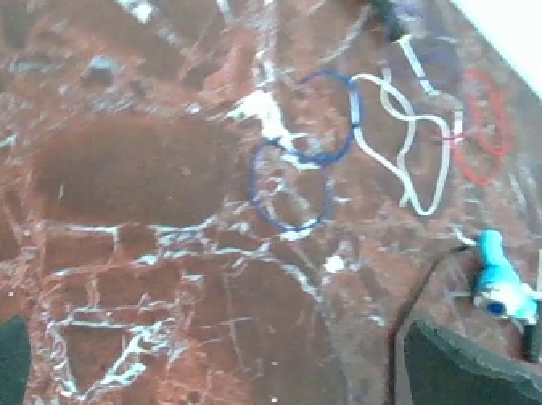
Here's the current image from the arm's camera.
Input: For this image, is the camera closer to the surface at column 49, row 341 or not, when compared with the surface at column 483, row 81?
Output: yes
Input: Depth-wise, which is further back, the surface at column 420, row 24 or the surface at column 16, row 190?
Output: surface at column 420, row 24
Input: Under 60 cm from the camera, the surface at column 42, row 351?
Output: yes
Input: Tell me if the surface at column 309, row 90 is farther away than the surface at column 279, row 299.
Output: yes
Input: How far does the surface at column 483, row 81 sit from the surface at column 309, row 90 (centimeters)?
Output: 31.3
